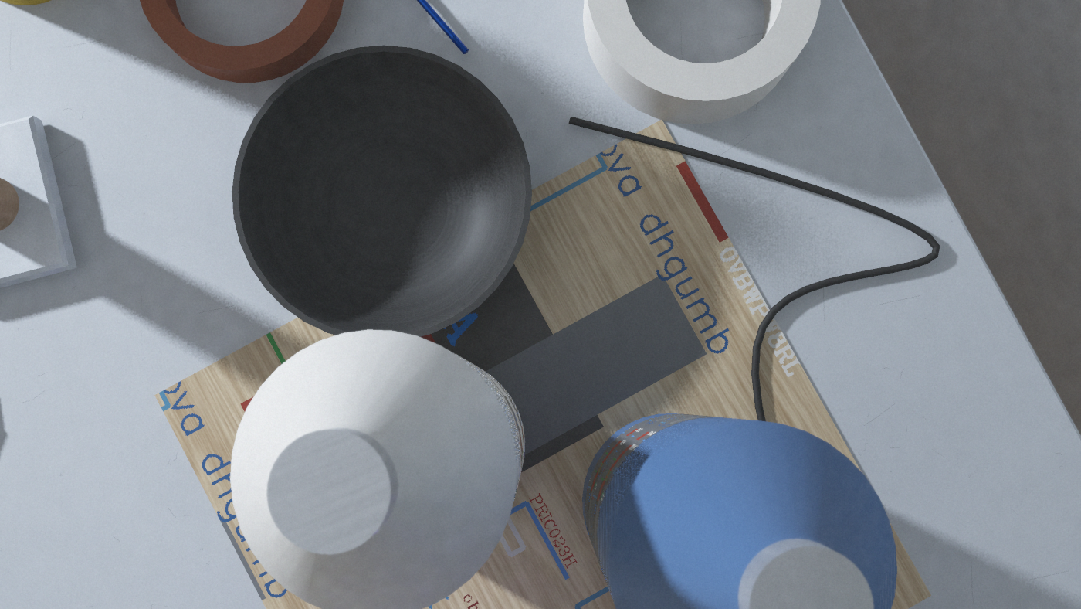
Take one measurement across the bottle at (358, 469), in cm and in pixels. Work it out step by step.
True span ≈ 8.7 cm
Edges: (231, 469), (521, 469)
Apparent span = 521 - 231 = 290 px
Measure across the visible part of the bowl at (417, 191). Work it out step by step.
True span ≈ 14.1 cm
Edges: (232, 188), (531, 193)
Apparent span = sqrt((531 - 232)^2 + (193 - 188)^2) = 299 px
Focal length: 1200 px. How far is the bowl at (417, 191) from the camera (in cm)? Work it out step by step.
Depth = focal length * true span / apparent span = 1200 * 14.1 / 299 = 56.6 cm
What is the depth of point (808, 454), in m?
0.356
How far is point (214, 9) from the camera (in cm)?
61.9
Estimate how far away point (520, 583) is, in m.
0.594
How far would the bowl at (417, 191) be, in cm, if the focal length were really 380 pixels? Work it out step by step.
Depth = focal length * true span / apparent span = 380 * 14.1 / 299 = 17.9 cm
